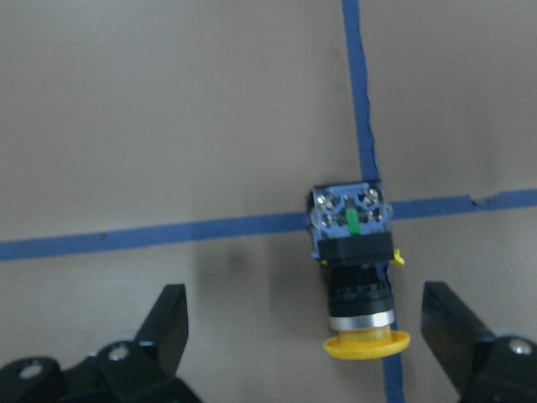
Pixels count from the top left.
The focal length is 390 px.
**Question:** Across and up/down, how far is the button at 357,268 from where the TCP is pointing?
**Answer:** right by 25 mm; up by 5 mm

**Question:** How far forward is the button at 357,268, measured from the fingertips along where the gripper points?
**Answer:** ~18 mm

